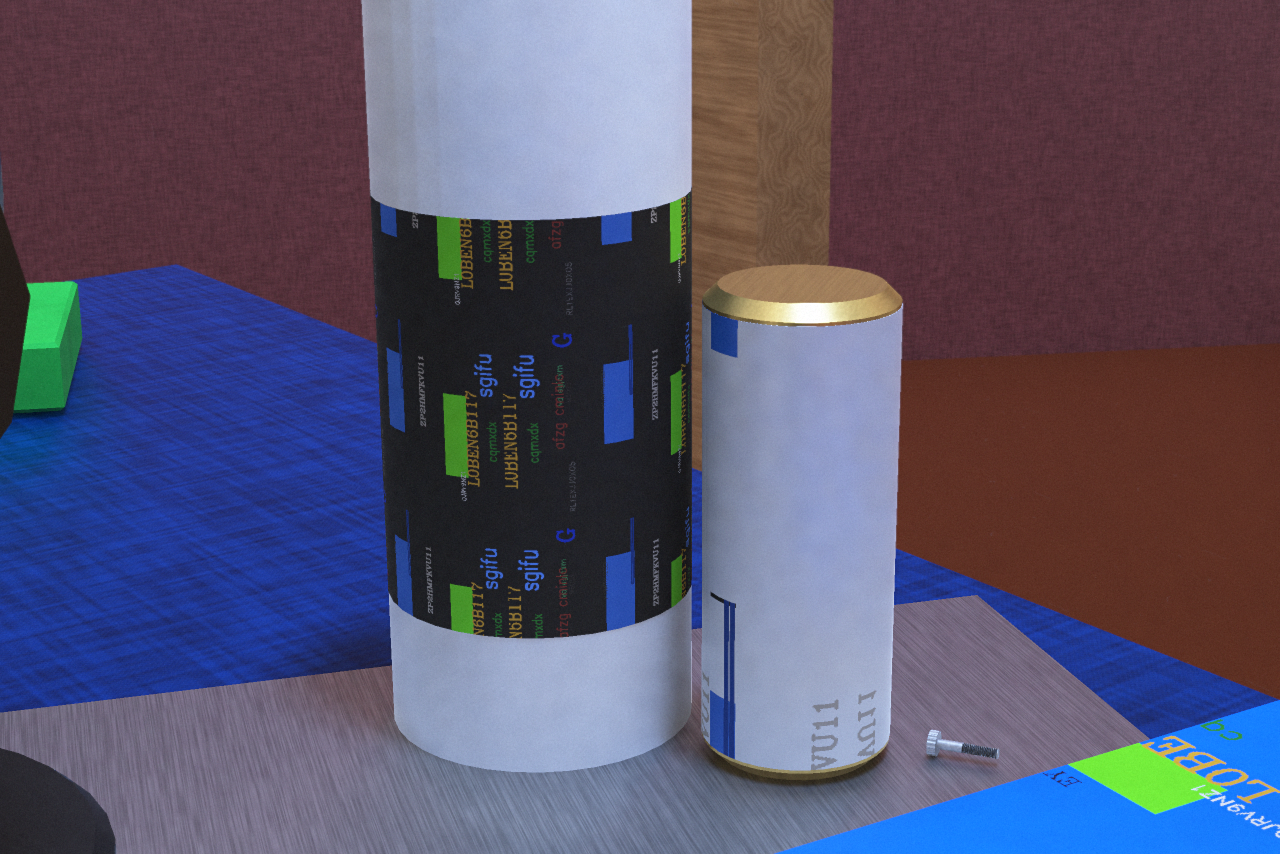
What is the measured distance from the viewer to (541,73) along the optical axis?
0.53m

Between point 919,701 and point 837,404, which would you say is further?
point 919,701

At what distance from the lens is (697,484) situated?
82.7cm

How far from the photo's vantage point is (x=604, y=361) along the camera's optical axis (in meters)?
0.55

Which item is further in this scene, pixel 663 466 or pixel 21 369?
pixel 21 369

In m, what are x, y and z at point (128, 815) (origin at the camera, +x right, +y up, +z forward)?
(-0.136, -0.103, 0.561)

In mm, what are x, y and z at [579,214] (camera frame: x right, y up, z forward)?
(-15, 54, 540)

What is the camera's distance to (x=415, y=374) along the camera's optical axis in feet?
1.84

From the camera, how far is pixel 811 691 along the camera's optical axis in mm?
566

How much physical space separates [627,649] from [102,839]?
0.16 m

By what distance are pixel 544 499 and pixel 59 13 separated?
259.7 cm

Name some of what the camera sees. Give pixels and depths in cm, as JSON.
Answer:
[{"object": "bolt", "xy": [956, 746], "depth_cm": 58.7}]

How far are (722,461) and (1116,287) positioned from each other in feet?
9.36

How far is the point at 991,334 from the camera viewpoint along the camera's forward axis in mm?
3300

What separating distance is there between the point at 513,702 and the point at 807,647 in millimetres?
82

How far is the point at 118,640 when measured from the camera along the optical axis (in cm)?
68.1

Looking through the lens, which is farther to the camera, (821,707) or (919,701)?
(919,701)

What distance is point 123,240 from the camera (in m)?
3.07
